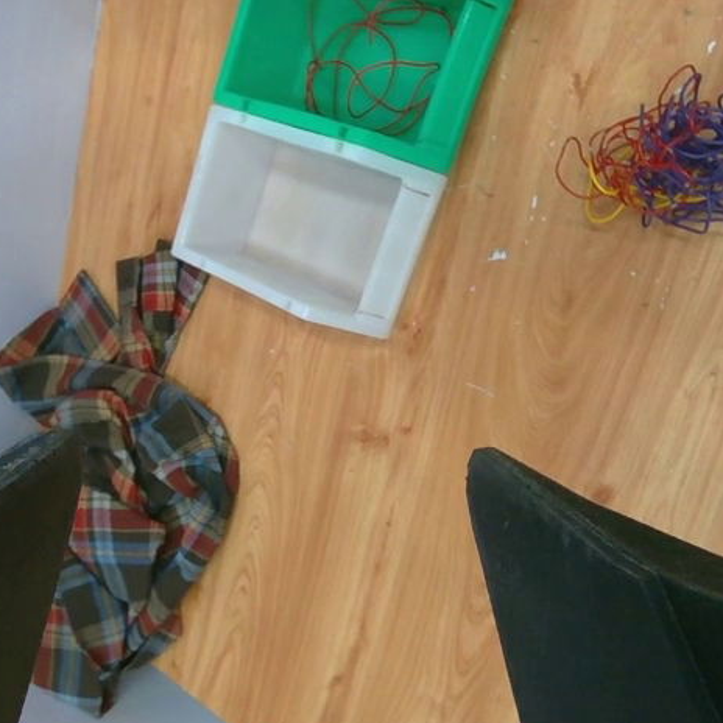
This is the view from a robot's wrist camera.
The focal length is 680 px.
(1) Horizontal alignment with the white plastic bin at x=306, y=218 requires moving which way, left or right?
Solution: right
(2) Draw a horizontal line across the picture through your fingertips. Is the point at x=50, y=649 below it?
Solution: yes
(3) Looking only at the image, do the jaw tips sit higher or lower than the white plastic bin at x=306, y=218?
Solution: lower
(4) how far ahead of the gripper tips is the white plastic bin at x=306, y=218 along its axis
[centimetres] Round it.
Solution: 37
